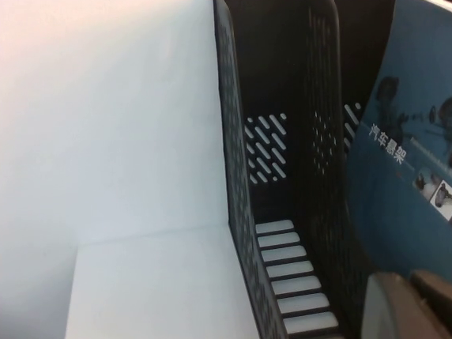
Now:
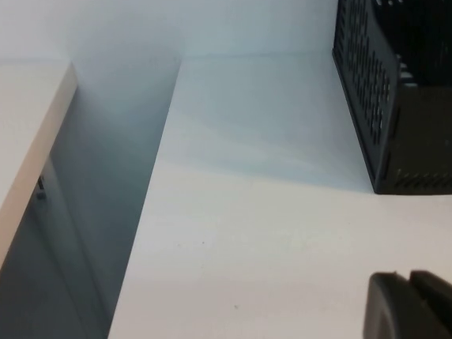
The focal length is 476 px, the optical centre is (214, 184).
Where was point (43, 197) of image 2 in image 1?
out of view
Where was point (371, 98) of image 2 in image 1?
[267, 327]
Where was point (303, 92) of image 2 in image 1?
[205, 284]
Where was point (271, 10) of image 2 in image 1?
[164, 196]
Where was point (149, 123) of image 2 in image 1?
[50, 306]
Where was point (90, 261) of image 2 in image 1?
out of view
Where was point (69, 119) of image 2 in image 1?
out of view
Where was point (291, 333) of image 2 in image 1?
out of view
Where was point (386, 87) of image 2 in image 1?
out of view
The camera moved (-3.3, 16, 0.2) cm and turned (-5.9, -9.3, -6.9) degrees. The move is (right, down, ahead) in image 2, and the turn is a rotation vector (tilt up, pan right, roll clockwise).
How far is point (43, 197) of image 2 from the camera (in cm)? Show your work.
In image 1: out of view, so can't triangulate
Depth by eye ≈ 70.2 cm
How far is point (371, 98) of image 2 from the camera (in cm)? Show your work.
In image 1: (267, 327)
Lens distortion: small
Corrected for the turn = (267, 327) rotated by (5.9, 9.3, 6.9) degrees = (330, 288)
Parallax in y = 288 − 98 = 190 px
Pixels from centre = 288 − 184 = 104 px
Depth = (focal length × move down − pixels from centre × move ahead) ÷ parallax = (476 × 16 − 104 × 0.2) ÷ 190 = (7616 − 20.8) ÷ 190 = 7595.2 ÷ 190 = 40.0 cm
